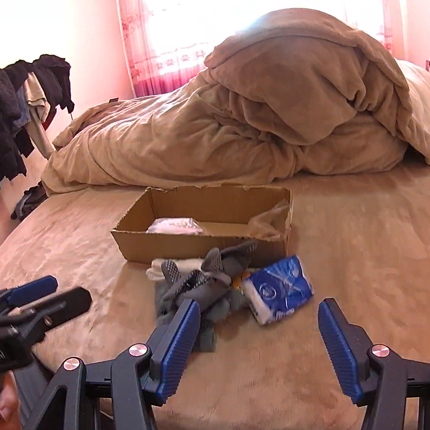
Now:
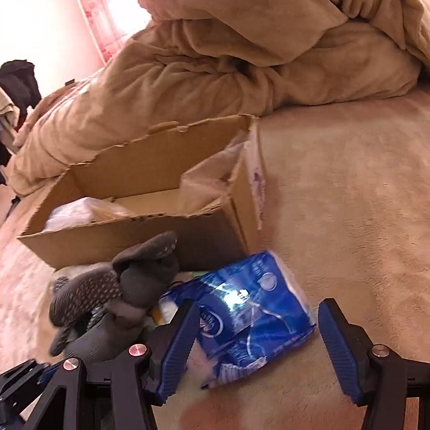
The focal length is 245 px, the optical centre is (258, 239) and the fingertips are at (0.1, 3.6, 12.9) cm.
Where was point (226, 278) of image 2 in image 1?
[278, 270]
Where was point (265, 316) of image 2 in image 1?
[293, 289]
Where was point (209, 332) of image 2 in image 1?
[268, 296]
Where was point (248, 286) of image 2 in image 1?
[287, 274]
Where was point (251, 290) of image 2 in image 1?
[288, 276]
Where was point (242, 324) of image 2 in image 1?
[285, 293]
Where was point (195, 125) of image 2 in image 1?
[255, 188]
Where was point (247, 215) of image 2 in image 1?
[286, 245]
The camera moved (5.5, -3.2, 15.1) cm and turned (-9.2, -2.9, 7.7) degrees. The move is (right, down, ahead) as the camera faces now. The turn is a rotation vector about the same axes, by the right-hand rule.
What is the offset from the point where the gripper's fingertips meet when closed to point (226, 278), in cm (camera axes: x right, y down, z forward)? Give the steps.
Same point in image 1: (278, 270)
Lens distortion: small
With the camera's turn undone = (278, 270) rotated by (9.2, 2.9, -7.7) degrees = (292, 227)
Shift in x = 292 − 226 = 66 px
Pixels from centre = 292 − 258 = 34 px
Depth = (focal length × move right − pixels from centre × move ahead) ÷ shift = (245 × 5.5 − 34 × 15.1) ÷ 66 = (1347.5 − 513.4) ÷ 66 = 834.1 ÷ 66 = 12.6 cm
Right of the camera = (x − centre x) × depth ÷ focal length = (226 − 258) × 12.6 ÷ 245 = -1.6 cm
Down from the camera = (y − centre y) × depth ÷ focal length = (278 − 239) × 12.6 ÷ 245 = 2.0 cm
From the fingertips = (right, down, depth) − fingertips = (-1.6, 2.0, 12.6) − (0.1, 3.6, 12.9) = (-1.7, -1.6, -0.3) cm
Between the fingers? maybe
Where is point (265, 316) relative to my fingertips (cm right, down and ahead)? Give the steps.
Same point in image 1: (293, 289)
Lens distortion: small
With the camera's turn undone = (293, 289) rotated by (9.2, 2.9, -7.7) degrees = (309, 243)
Shift in y = 243 − 316 = -73 px
Pixels from centre = 243 − 239 = 4 px
Depth = (focal length × move down − pixels from centre × move ahead) ÷ shift = (245 × (-3.2) − 4 × 15.1) ÷ (-73) = (-784 − 60.4) ÷ (-73) = -844.4 ÷ (-73) = 11.6 cm
Right of the camera ≈ 0.3 cm
Down from the camera ≈ 3.8 cm
From the fingertips = (right, down, depth) − fingertips = (0.3, 3.8, 11.6) − (0.1, 3.6, 12.9) = (0.2, 0.2, -1.3) cm
Between the fingers? yes
